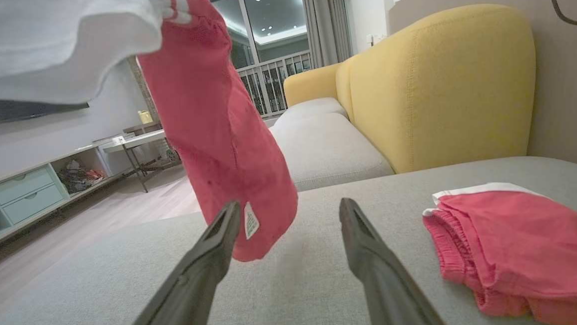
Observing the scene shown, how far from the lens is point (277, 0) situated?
3855 mm

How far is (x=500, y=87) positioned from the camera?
55.6 cm

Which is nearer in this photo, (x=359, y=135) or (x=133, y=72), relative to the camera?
(x=359, y=135)

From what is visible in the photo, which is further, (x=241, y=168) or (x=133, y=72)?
(x=133, y=72)

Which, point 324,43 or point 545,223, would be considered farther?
point 324,43

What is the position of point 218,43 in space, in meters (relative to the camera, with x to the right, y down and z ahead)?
(-0.050, -0.085, 0.183)

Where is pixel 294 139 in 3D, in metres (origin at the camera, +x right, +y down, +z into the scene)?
(0.026, -0.102, 1.114)

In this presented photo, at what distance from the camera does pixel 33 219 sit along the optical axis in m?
1.671

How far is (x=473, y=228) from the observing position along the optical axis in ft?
0.724

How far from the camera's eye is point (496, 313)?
188mm

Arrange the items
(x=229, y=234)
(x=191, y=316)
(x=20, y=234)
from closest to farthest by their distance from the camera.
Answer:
1. (x=191, y=316)
2. (x=229, y=234)
3. (x=20, y=234)

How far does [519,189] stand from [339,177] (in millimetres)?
433

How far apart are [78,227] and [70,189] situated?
56.8cm

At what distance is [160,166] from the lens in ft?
9.233

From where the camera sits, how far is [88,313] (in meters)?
0.306

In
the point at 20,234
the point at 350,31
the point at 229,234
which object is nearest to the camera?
the point at 229,234

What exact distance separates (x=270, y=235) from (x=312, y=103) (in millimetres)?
2397

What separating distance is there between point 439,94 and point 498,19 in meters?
0.186

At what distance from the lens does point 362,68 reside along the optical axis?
1.130 m

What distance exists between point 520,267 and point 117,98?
3.897 metres

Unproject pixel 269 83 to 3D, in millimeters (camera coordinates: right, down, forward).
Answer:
(-314, -1283, 4168)

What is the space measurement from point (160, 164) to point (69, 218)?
1.157 m

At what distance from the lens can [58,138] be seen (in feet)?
7.559
